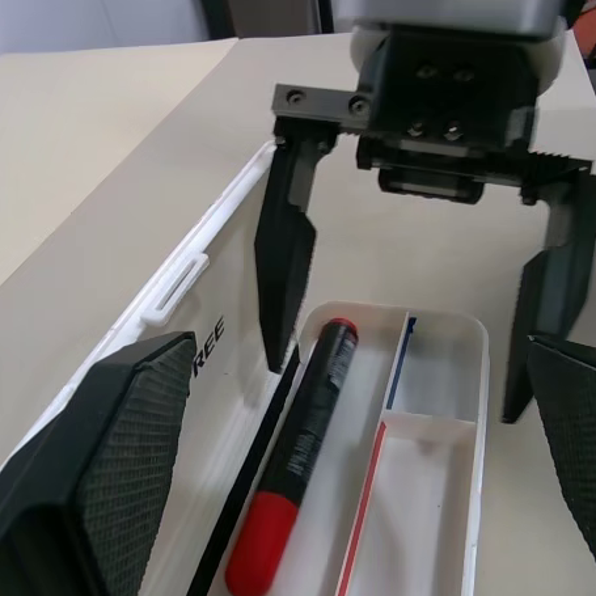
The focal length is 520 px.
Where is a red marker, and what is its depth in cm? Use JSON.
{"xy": [273, 511], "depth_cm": 19.4}
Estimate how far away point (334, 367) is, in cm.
24.1
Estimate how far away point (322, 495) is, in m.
0.210
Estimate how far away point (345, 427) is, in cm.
23.2
